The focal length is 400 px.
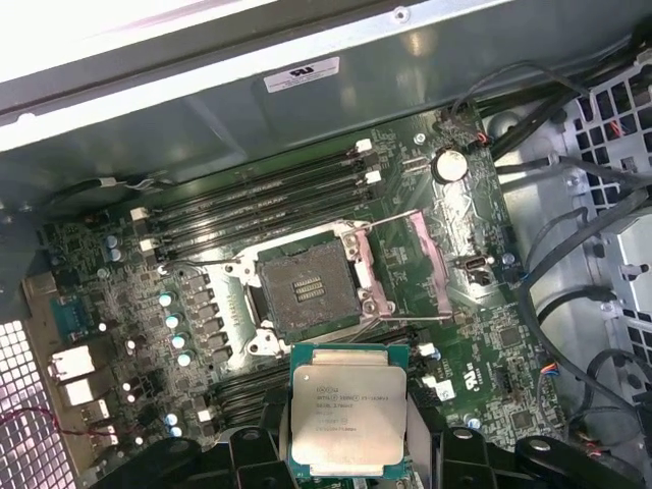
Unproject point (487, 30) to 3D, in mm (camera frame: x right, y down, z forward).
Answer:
(65, -88, 159)

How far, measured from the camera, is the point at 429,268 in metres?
0.275

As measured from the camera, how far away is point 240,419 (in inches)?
10.70

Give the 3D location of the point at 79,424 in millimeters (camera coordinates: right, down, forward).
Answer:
(-156, 111, 252)

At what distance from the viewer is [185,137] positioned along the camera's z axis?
19.3 centimetres

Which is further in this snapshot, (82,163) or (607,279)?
(607,279)

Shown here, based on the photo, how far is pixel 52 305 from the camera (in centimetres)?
26.0

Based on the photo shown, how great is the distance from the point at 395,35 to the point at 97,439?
287mm

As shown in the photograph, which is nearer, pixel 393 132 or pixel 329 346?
pixel 329 346

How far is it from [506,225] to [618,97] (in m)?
0.097

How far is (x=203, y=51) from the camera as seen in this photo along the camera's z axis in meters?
0.119

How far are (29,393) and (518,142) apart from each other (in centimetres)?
34.5

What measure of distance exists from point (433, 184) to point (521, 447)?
7.77 inches

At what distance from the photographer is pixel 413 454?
0.130 m

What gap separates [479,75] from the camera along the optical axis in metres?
0.230

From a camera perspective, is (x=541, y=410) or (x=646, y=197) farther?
(x=541, y=410)

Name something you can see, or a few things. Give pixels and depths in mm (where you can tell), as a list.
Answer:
- motherboard [489,337]: 277 mm
- load plate [423,260]
- socket [307,290]: 271 mm
- cpu [346,413]: 146 mm

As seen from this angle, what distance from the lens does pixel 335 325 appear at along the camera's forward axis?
0.895 ft
